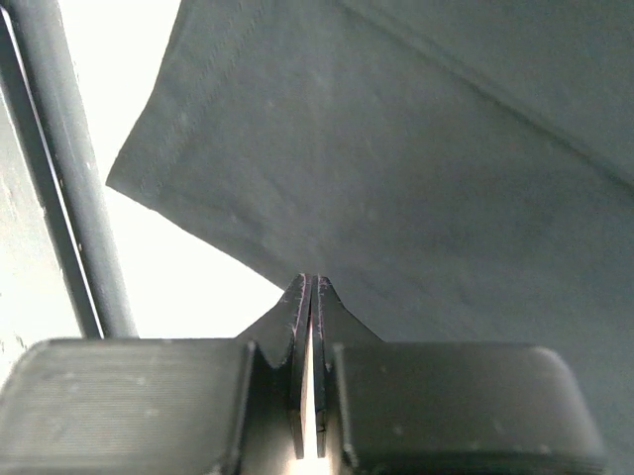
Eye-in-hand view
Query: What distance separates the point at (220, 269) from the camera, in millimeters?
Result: 197
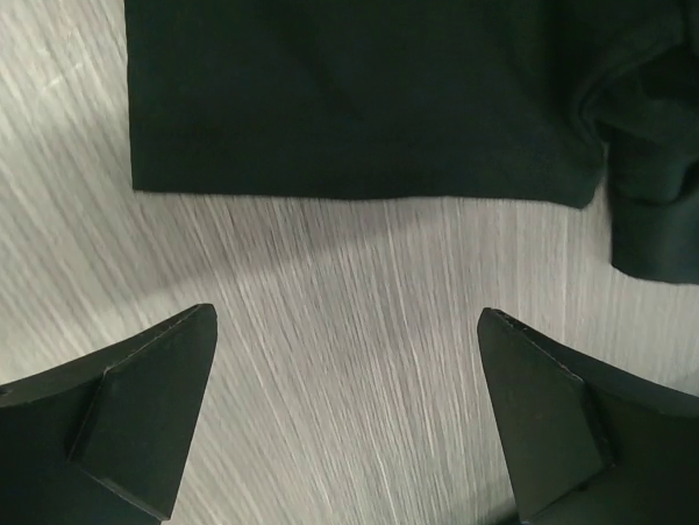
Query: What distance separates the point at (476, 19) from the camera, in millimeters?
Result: 169
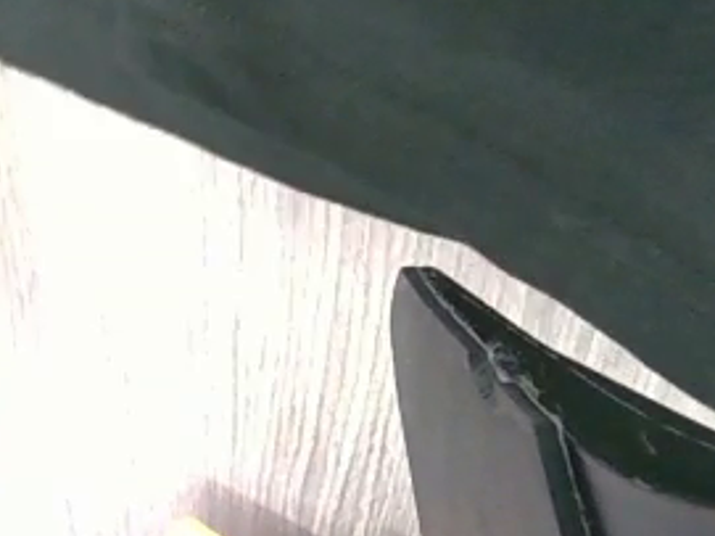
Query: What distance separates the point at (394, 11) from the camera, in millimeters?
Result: 185
